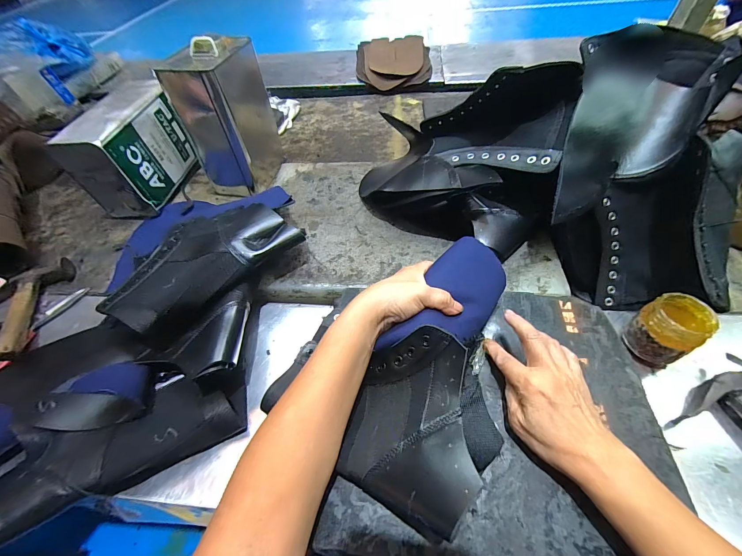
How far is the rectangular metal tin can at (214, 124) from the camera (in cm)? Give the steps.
Opposite edges: (193, 37), (269, 187)
True size ~ 31.3 cm
Size in the image = sqrt((269 - 193)**2 + (187 - 37)**2) = 168 px
Focal length ~ 320 px
Depth = focal length * true size / size in the image = 320 * 31.3 / 168 = 59.6 cm
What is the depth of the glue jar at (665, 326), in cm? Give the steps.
Opposite edges: (630, 352), (707, 304)
True size ~ 10.1 cm
Size in the image = sqrt((707 - 630)**2 + (352 - 304)**2) = 91 px
Depth = focal length * true size / size in the image = 320 * 10.1 / 91 = 35.5 cm
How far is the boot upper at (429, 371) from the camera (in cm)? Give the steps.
Opposite edges: (488, 247), (396, 516)
True size ~ 27.9 cm
Size in the image = sqrt((488 - 396)**2 + (516 - 247)**2) = 284 px
Depth = focal length * true size / size in the image = 320 * 27.9 / 284 = 31.4 cm
